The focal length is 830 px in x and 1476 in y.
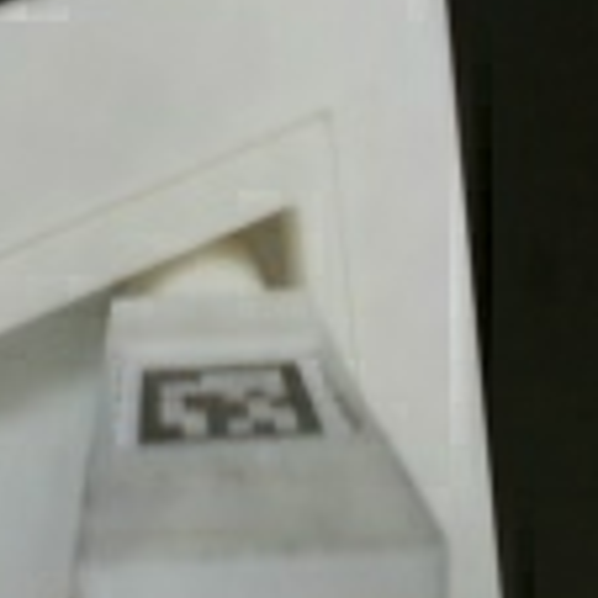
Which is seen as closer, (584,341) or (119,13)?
(119,13)

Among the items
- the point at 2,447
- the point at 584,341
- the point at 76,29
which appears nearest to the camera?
the point at 76,29

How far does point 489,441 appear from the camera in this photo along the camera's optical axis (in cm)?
18.0

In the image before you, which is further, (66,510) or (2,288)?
(66,510)

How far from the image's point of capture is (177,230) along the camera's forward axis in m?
0.132

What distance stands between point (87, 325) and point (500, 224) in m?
0.083

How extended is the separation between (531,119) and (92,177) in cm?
9.1

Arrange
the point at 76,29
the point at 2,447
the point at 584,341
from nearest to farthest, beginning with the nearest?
the point at 76,29
the point at 2,447
the point at 584,341

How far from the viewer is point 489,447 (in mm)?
180

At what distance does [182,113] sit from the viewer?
13.0cm

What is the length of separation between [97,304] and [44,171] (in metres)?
0.033

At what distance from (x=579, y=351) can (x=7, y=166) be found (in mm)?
118

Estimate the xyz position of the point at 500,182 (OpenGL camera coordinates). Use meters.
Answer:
(0.040, 0.013, -0.173)

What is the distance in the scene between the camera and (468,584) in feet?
0.498

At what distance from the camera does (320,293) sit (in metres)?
0.139

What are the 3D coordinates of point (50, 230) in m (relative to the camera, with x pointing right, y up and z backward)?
(-0.039, 0.006, -0.128)

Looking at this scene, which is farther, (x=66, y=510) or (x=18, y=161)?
(x=66, y=510)

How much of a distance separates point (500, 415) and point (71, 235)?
9.4 centimetres

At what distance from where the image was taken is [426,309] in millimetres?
143

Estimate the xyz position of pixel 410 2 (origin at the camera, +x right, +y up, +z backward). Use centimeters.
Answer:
(1.8, 2.7, -13.5)

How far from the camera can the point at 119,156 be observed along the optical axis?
0.421 feet

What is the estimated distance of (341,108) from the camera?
5.33 inches
